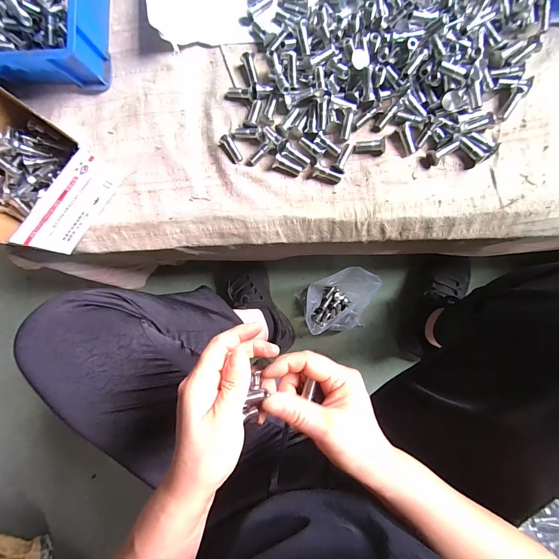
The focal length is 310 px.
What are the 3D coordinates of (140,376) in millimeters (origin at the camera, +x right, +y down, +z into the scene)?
(-155, 108, 345)

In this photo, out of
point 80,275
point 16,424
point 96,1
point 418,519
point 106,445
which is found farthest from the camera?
point 16,424

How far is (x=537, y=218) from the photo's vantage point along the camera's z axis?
0.368 meters

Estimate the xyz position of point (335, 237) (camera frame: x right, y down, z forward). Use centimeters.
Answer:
(7.2, -5.4, 40.1)

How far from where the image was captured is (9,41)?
15.30 inches

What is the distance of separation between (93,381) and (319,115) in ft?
1.288

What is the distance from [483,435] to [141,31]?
0.621 metres

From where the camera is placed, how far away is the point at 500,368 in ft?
0.931

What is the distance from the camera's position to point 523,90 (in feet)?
1.164

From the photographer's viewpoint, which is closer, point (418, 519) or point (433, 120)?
point (418, 519)

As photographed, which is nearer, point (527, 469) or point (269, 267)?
point (527, 469)

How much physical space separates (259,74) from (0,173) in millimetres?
347

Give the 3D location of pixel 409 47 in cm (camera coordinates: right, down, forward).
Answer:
(14.7, -26.2, 34.9)

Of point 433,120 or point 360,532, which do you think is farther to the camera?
point 433,120

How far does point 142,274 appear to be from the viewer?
2.164 ft

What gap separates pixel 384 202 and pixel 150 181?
30.0cm

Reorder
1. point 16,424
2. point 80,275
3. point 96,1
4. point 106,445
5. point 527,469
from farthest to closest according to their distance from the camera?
point 16,424
point 80,275
point 96,1
point 106,445
point 527,469

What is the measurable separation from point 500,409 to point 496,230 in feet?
0.712

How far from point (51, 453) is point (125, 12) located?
0.898 m

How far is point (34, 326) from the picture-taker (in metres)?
0.324

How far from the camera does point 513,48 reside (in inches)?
14.28

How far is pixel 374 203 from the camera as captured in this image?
1.226 ft

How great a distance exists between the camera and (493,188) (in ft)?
1.187
